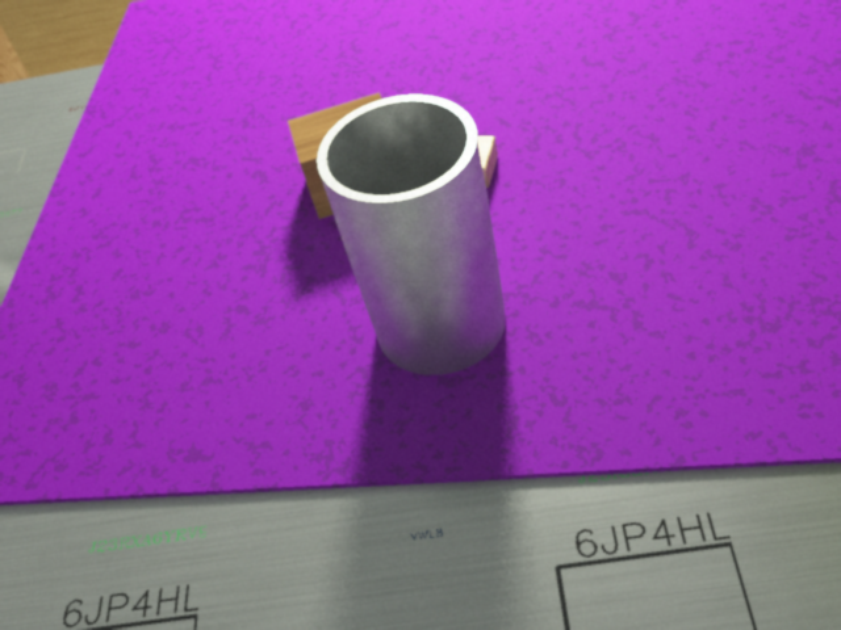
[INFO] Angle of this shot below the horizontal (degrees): 48 deg
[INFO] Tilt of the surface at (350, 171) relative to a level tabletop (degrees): 90 deg
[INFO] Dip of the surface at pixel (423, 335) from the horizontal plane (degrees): 89 deg
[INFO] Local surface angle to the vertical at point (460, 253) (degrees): 0 deg
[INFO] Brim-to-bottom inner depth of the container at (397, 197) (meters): 0.08 meters
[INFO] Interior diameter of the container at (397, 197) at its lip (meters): 0.04 meters
